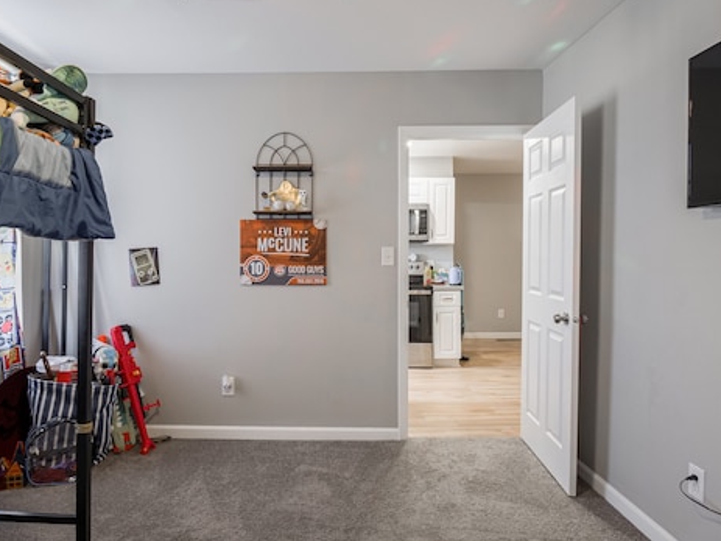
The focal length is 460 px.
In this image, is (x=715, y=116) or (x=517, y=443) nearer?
(x=715, y=116)

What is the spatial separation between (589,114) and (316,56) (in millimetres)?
1566

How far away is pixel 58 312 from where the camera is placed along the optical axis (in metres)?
2.92

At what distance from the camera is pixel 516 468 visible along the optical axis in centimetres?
273

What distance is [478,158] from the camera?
18.9 ft

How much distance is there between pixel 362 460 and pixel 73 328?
2.05 metres

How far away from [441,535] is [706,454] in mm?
1073

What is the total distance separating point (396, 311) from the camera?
3.10 meters

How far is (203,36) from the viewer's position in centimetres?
246

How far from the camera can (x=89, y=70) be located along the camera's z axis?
2876 mm

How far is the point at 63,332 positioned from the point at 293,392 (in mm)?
1565

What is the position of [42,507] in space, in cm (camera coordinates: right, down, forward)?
(-156, 116, 217)

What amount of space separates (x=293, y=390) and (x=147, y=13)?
2.33 m

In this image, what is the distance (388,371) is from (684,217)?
5.99 feet

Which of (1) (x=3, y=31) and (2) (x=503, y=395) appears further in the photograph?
(2) (x=503, y=395)

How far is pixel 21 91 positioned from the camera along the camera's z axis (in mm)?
1444

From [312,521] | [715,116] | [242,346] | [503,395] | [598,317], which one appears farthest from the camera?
[503,395]

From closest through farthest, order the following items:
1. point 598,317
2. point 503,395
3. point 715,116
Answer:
1. point 715,116
2. point 598,317
3. point 503,395

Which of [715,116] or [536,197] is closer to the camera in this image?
[715,116]

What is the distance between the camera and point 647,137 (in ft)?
6.98

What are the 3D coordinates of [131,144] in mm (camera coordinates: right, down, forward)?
(-1529, -839, 2969)

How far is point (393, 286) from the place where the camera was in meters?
3.09

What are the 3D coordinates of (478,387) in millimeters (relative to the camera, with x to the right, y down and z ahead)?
(1076, 1078, 4376)
